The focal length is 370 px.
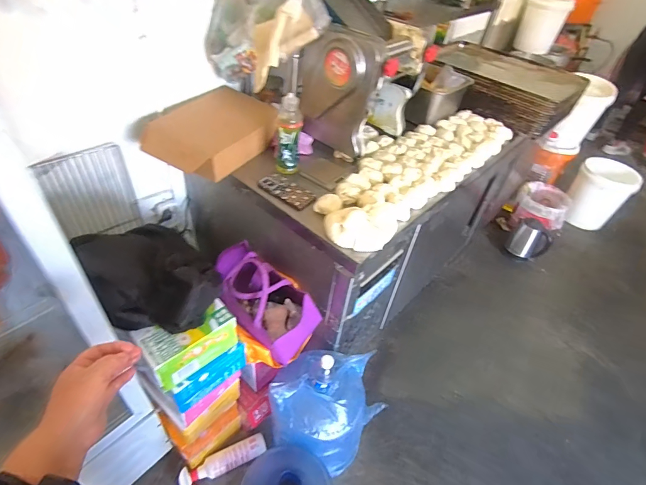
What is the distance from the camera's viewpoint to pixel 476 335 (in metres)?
1.729

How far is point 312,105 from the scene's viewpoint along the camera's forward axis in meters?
1.232

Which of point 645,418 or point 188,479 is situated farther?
point 645,418

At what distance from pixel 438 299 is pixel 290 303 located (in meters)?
1.013

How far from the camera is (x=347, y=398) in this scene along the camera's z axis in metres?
1.045

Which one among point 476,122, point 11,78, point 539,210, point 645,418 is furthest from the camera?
point 539,210

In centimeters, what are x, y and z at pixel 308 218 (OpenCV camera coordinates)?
(-3.9, -6.5, 98.5)

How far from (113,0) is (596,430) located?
7.204ft

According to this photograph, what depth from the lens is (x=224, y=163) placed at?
105.9 centimetres

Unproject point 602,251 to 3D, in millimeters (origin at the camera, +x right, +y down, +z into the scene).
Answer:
(1666, 53, 2273)

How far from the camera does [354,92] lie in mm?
1064

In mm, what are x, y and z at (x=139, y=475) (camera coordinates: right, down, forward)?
(-565, 716, 1118)

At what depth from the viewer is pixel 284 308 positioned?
1.030 metres

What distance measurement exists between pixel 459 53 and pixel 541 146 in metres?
0.786

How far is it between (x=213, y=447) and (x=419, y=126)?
1337mm

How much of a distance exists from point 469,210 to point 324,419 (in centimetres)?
105.2

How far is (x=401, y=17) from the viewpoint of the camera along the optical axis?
1.495 m

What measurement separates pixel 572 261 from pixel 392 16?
5.780 ft

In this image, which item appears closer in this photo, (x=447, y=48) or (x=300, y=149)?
(x=300, y=149)

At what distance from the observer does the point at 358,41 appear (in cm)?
96.6

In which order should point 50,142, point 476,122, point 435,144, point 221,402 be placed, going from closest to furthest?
1. point 50,142
2. point 221,402
3. point 435,144
4. point 476,122

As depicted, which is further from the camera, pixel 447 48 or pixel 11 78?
pixel 447 48

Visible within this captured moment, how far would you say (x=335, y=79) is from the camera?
1061mm
